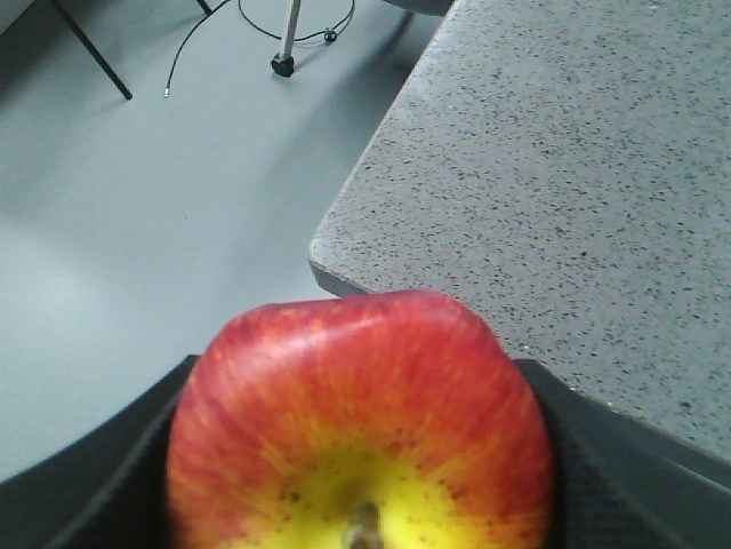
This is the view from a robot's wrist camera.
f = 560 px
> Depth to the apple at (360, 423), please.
85 mm
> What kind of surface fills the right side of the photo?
A speckled grey tabletop
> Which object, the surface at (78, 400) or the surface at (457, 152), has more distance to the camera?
The surface at (78, 400)
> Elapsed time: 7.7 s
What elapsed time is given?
The elapsed time given is 7.7 s.
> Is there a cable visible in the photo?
Yes, a thin dark cable is visible near the top.
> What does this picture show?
A red and yellow apple is held up close to the camera by a dark gripper, with a speckled grey tabletop and a plain floor behind it.
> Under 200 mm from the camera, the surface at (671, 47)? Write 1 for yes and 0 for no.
0
